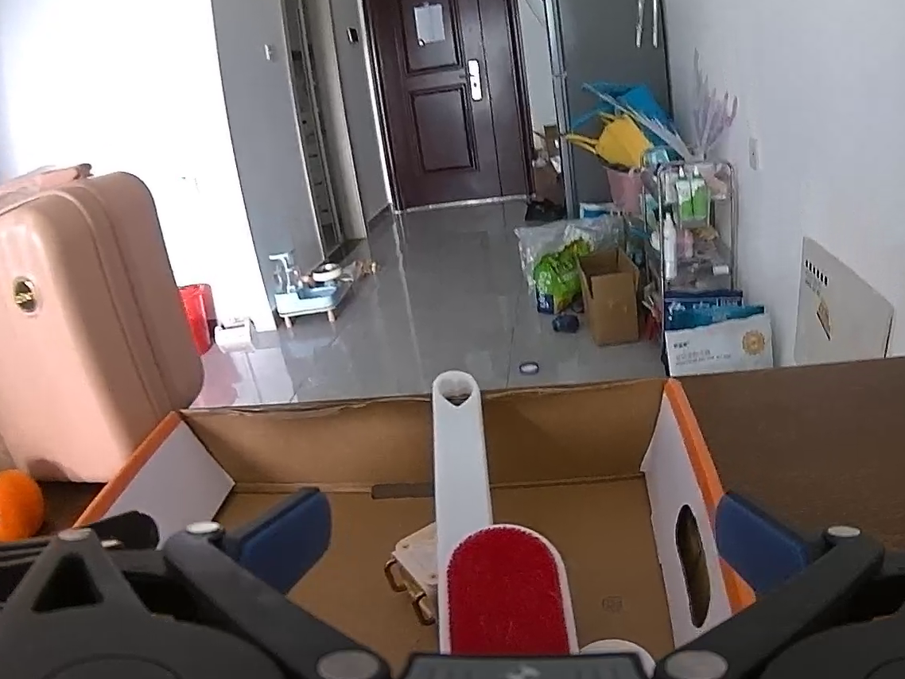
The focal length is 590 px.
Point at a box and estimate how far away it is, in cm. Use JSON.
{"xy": [609, 277], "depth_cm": 210.2}
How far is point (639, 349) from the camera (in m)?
2.15
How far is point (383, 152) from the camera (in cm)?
444.3
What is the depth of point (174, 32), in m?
2.03
